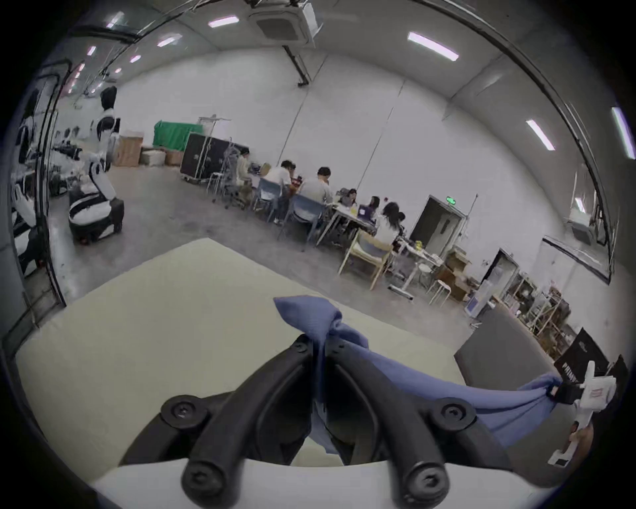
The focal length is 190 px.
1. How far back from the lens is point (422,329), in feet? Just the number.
7.2
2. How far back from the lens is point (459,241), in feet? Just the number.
16.9
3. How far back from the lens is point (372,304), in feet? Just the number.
7.6
